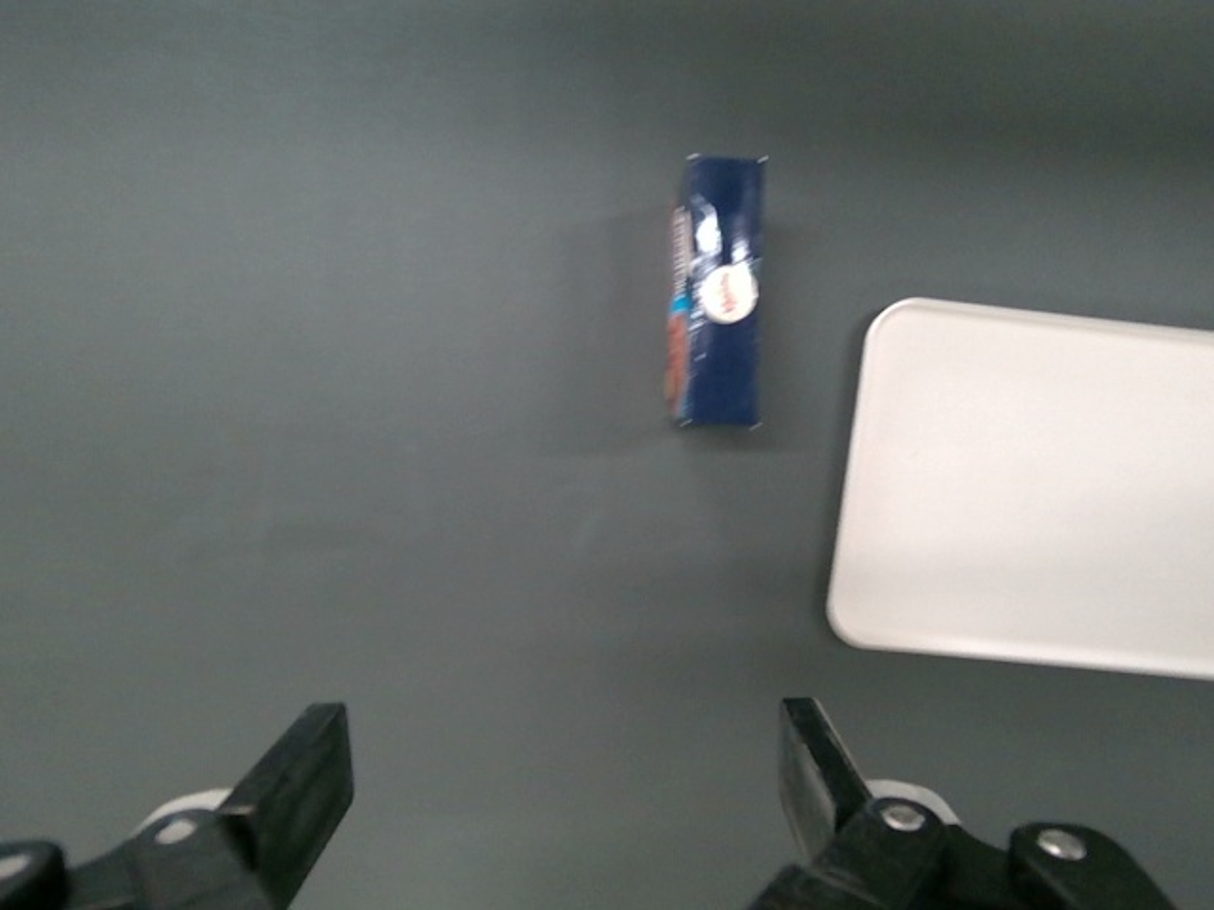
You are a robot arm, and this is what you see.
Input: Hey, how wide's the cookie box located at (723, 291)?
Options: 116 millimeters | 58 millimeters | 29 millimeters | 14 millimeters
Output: 58 millimeters
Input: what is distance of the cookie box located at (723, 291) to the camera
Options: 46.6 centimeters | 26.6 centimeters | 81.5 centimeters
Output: 46.6 centimeters
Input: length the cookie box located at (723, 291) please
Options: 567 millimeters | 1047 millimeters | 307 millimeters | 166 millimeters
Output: 166 millimeters
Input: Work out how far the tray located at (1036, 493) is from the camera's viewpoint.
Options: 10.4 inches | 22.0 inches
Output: 22.0 inches
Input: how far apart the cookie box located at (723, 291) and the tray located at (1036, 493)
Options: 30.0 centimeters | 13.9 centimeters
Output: 30.0 centimeters
